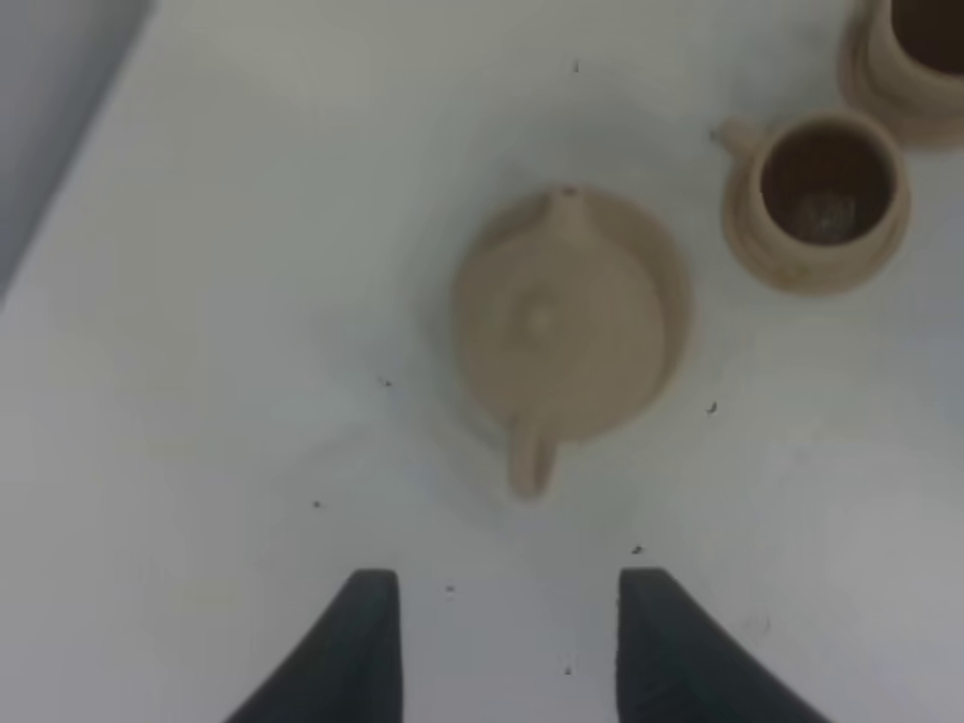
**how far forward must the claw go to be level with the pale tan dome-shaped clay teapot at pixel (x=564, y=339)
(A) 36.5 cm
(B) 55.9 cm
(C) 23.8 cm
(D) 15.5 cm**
C

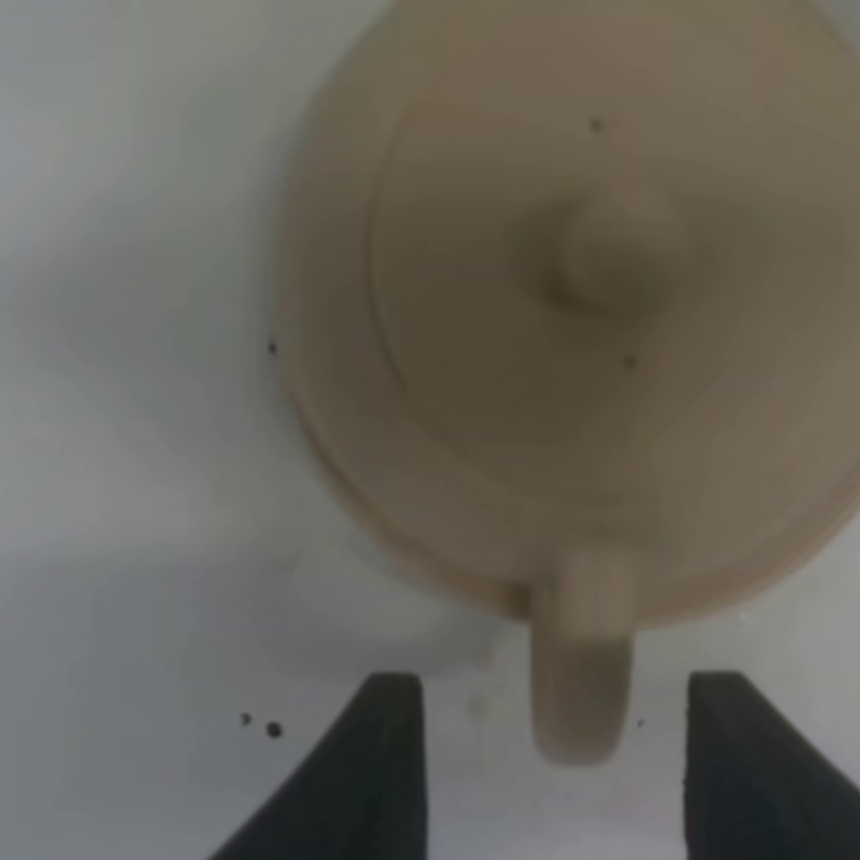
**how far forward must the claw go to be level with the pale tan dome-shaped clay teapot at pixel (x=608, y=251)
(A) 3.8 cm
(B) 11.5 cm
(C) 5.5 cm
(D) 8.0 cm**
C

